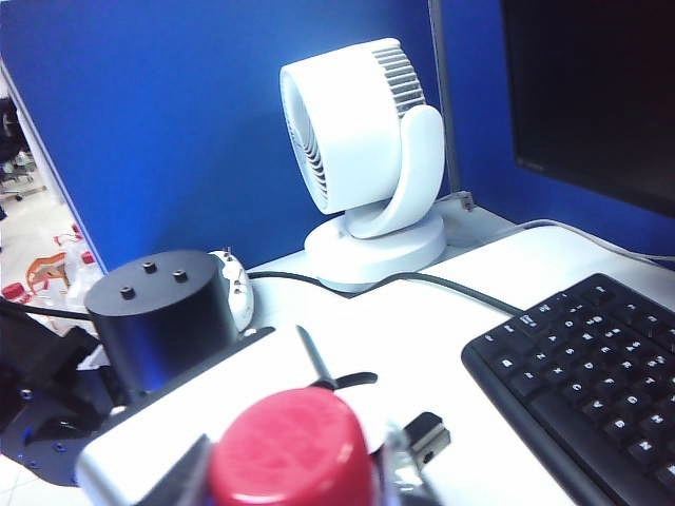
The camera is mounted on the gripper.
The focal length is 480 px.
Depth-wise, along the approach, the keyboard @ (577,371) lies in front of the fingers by 0.196m.
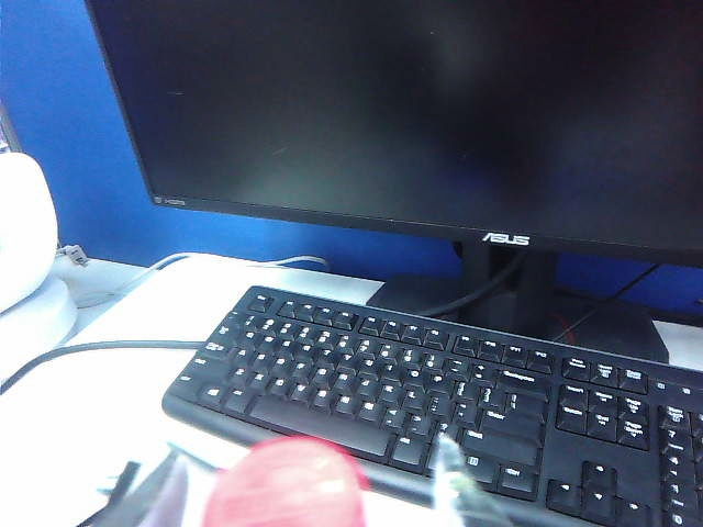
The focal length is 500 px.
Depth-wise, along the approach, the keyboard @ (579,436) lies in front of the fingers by 0.168m.
